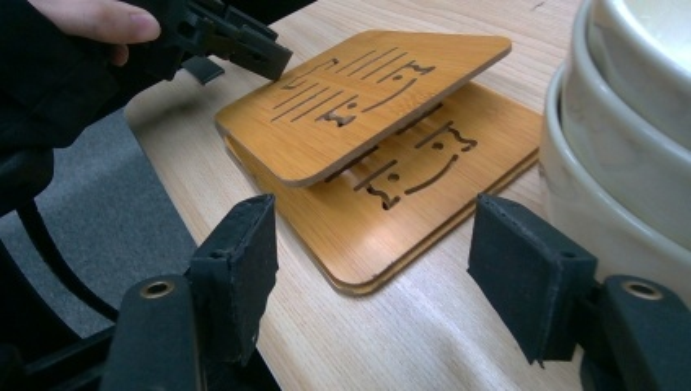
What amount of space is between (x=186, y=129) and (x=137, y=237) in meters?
0.91

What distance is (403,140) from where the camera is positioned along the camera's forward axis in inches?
7.65

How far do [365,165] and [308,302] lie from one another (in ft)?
0.25

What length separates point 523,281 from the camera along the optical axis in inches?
3.00

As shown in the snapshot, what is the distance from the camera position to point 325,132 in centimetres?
16.8

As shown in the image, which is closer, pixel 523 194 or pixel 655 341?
pixel 655 341

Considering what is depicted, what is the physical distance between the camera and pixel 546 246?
0.07 meters

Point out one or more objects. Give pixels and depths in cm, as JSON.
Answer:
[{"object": "bowls", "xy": [628, 147], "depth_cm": 7.9}]

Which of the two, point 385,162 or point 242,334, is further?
point 385,162

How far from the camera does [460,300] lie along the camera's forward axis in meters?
0.15

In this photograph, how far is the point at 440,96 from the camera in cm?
16.3

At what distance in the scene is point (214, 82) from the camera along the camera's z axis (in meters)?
0.28

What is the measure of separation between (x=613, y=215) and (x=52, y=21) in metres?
0.23

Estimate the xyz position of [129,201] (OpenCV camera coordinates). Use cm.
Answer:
(-67.1, 1.8, 110.1)

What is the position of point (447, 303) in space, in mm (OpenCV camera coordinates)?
(43, 45, 146)

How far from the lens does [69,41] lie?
0.17 metres

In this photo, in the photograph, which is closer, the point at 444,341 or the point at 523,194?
the point at 444,341
